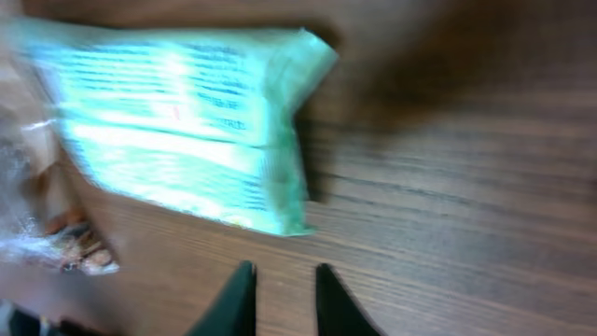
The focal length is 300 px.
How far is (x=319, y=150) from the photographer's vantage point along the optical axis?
11.4 centimetres

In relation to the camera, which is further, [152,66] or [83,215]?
[83,215]

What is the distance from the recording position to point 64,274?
0.330m

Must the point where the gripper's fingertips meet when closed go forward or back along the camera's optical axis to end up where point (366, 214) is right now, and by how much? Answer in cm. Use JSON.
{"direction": "forward", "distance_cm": 2.8}

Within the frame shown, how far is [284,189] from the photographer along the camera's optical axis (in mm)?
107

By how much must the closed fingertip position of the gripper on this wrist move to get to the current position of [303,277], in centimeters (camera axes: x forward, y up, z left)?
(6.9, -2.5, -0.4)

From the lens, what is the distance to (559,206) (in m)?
0.092

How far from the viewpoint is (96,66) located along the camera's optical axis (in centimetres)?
10.8

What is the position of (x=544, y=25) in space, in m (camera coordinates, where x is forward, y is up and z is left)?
(0.070, 0.033, -0.058)

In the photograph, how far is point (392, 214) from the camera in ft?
0.386

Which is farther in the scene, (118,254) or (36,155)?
(118,254)

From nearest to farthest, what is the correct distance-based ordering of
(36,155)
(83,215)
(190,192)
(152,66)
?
(152,66) → (190,192) → (36,155) → (83,215)

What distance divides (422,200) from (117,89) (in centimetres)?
11.8

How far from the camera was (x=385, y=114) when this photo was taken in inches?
3.80

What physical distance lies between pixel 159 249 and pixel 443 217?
0.185 metres

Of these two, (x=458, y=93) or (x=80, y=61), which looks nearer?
(x=458, y=93)

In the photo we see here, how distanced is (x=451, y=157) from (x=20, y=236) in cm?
26.5

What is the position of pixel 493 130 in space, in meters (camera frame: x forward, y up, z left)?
(0.087, 0.011, -0.057)

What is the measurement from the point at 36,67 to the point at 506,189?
18.1 centimetres

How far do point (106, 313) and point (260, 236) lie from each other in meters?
0.315

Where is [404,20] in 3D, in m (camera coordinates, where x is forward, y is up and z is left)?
(0.080, 0.039, -0.029)

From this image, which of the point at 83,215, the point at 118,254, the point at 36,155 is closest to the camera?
the point at 36,155

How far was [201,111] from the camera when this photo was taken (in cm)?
9.9

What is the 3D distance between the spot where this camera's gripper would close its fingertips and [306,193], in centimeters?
4.2

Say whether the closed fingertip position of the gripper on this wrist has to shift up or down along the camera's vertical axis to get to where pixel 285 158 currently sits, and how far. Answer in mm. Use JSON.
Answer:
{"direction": "up", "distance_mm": 38}

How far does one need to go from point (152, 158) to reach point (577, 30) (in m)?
0.136

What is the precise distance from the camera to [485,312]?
12.8 cm
